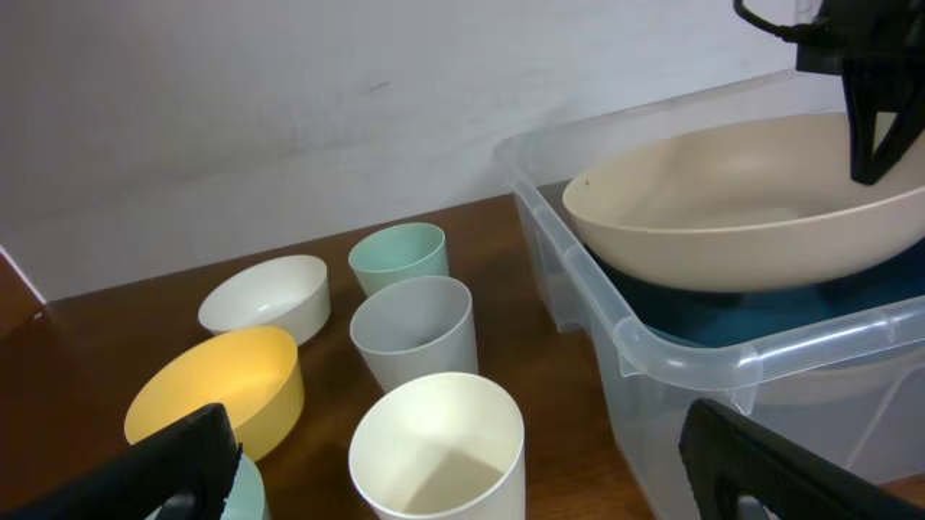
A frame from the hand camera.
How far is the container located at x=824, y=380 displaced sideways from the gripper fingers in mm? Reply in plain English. Around 125 mm to the right.
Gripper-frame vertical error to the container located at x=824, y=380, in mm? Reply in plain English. Move 35 mm down.
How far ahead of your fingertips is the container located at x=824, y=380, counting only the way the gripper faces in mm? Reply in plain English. About 55 mm, forward only.
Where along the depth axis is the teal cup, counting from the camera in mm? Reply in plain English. Close to 399 mm.
